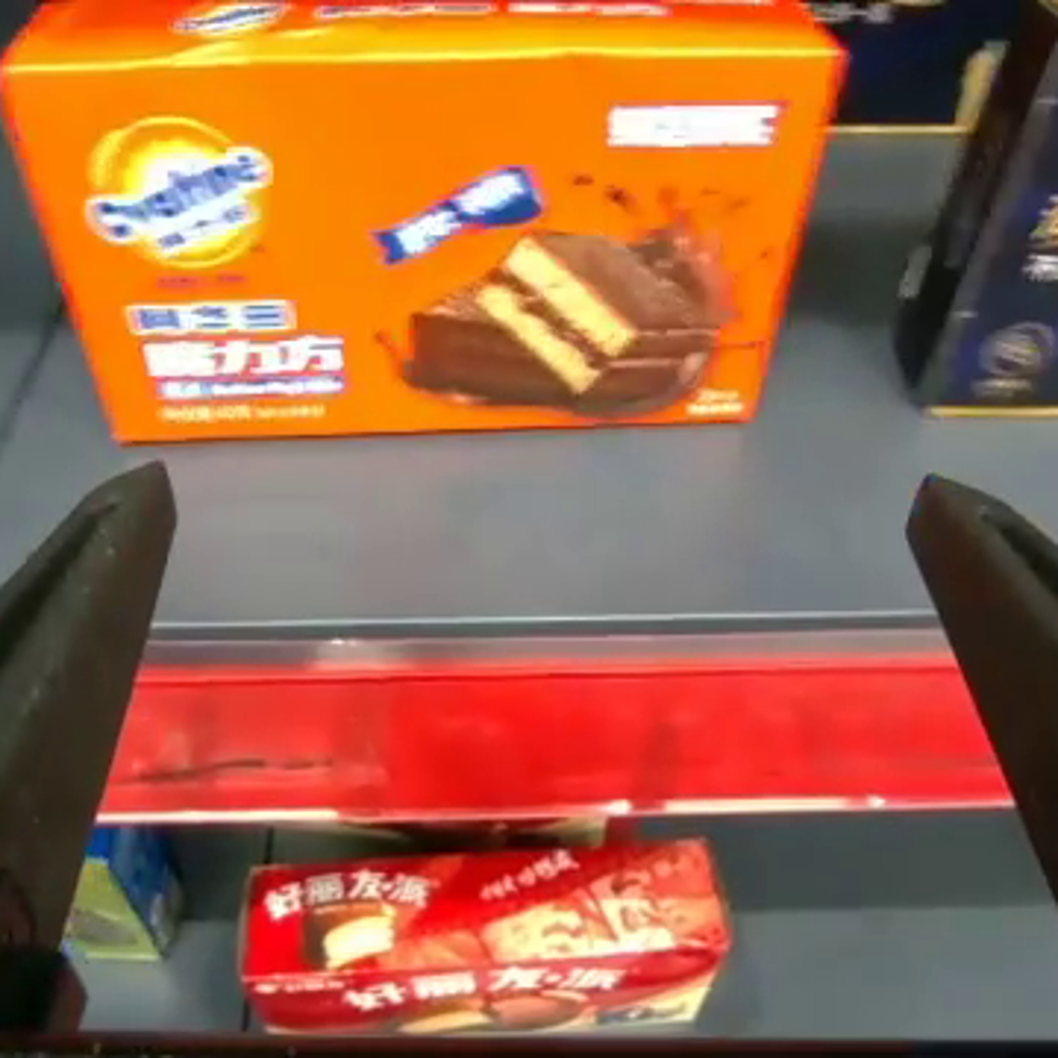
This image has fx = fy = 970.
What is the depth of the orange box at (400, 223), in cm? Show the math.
Real span ≈ 17.2 cm
Edge pixels: (39, 223), (800, 223)
Span in pixels = 800 - 39 = 761 px
Distance = focal length × real span / span in pixels = 970 × 17.2 / 761 = 21.9 cm
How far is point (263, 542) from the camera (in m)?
0.24
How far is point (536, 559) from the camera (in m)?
0.23
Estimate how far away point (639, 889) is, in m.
0.48
